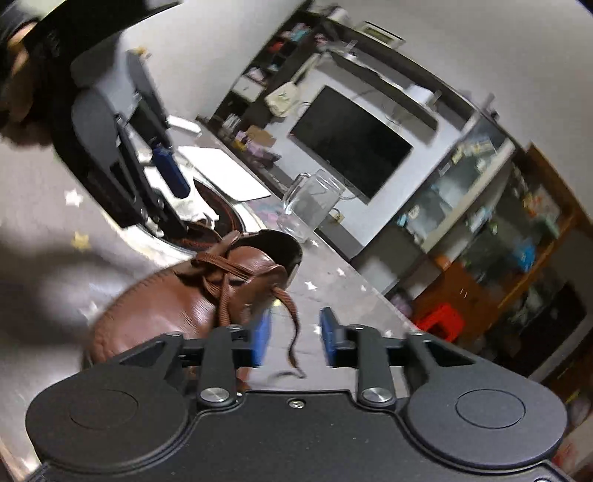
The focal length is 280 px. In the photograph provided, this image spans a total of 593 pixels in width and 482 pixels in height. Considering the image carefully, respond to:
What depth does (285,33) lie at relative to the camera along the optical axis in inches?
82.13

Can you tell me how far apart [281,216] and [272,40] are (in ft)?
8.302

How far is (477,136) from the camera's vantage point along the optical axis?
5.373 feet

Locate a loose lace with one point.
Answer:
(294,314)

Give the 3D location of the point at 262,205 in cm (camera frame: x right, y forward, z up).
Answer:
(-6.5, 51.0, 7.8)

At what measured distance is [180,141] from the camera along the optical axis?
0.486m

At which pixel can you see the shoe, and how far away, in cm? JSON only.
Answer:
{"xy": [193, 297], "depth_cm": 14.0}

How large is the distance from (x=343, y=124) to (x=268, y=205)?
2.089 metres

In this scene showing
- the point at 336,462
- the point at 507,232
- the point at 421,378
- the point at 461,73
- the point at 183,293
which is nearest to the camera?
the point at 336,462

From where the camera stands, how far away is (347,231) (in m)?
2.437

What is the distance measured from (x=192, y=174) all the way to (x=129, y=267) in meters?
0.233

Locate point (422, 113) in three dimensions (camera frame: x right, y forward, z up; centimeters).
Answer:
(104.9, 193.0, 110.9)

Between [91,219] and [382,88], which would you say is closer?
[91,219]

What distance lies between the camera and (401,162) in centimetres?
216.5

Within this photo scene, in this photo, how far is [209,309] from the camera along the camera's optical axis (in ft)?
0.451

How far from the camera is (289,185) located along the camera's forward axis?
2.400m

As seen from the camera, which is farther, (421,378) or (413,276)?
(413,276)

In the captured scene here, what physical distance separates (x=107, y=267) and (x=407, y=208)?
1.990 m

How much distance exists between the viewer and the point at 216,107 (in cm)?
241.4
